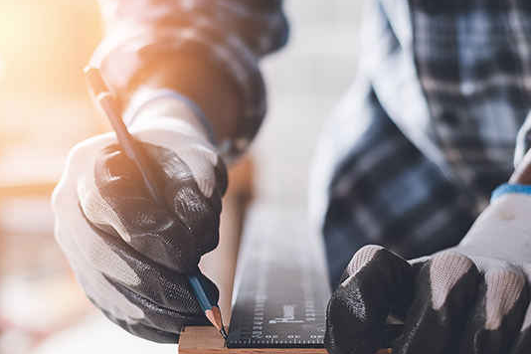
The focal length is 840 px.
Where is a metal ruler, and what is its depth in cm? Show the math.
Pixel: (278, 282)
Opposite edges: (277, 347), (280, 205)
Apparent span = sqrt((280 - 277)^2 + (347 - 205)^2) = 142 px
True span: about 8.6 cm
Depth = focal length * true span / apparent span = 840 * 8.6 / 142 = 50.9 cm
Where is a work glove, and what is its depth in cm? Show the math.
Pixel: (138, 227)
Opposite edges: (130, 330), (158, 97)
Apparent span = sqrt((158 - 130)^2 + (330 - 97)^2) = 235 px
True span: about 12.2 cm
Depth = focal length * true span / apparent span = 840 * 12.2 / 235 = 43.6 cm
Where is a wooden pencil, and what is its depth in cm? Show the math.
Pixel: (151, 186)
Opposite edges: (88, 67), (225, 339)
Apparent span = sqrt((225 - 88)^2 + (339 - 67)^2) = 305 px
True span: about 15.8 cm
Depth = focal length * true span / apparent span = 840 * 15.8 / 305 = 43.5 cm
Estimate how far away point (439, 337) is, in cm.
36.7
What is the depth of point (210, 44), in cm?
62.9
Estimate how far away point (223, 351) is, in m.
0.387
